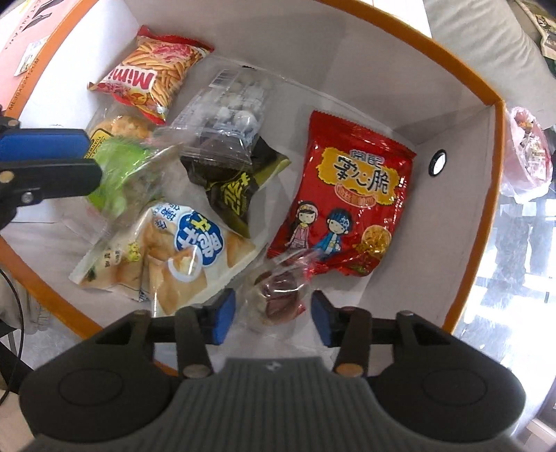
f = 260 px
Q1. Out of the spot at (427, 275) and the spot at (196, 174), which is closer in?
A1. The spot at (427, 275)

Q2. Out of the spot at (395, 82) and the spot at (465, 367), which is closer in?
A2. The spot at (465, 367)

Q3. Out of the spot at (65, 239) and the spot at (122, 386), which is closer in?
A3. The spot at (122, 386)

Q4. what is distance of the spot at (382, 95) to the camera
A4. About 0.159 metres

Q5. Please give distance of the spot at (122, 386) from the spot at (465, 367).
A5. About 0.084 metres

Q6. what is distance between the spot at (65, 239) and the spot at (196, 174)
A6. About 0.139 metres

